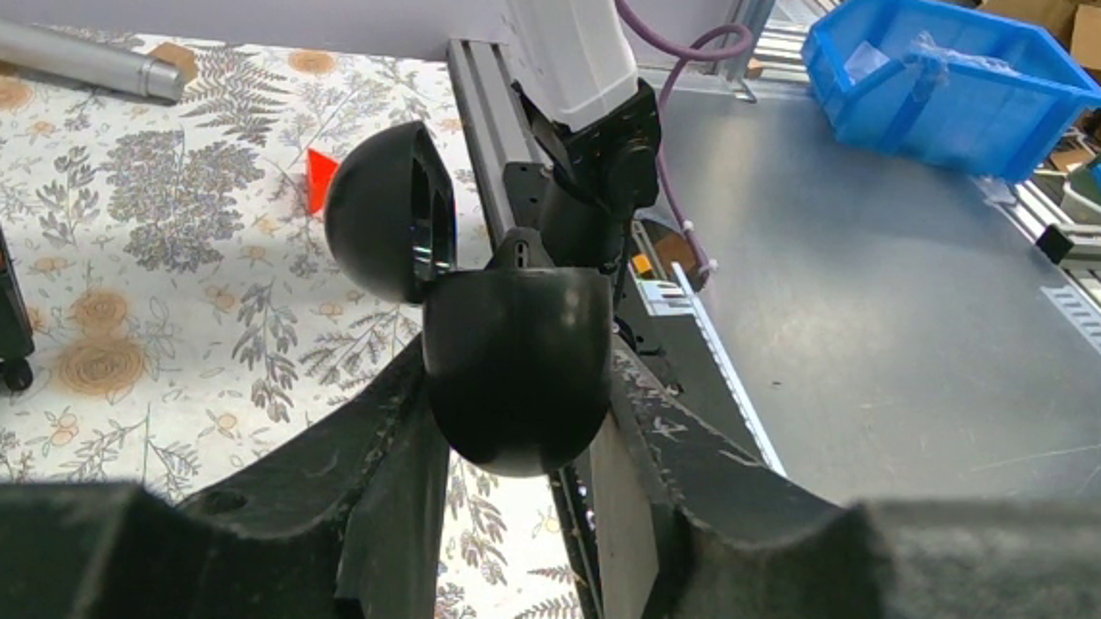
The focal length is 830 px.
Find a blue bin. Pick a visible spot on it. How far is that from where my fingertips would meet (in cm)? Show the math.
Where the fingertips would meet: pixel (518, 353), depth: about 14.9 cm
Blue bin: pixel (954, 87), depth: about 75.8 cm
Forward = object depth - fingertip depth = 75.8 - 14.9 = 60.9 cm
Right of the fingertips: about 39.3 cm
Down from the fingertips: about -16.8 cm
Total distance = sqrt(forward^2 + right^2 + down^2) = sqrt(60.9^2 + 39.3^2 + (-16.8)^2) = 74.4 cm
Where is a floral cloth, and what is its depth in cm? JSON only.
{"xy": [212, 337], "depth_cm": 47.1}
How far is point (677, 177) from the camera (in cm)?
70.6
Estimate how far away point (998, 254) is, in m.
0.726
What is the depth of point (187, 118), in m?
0.623
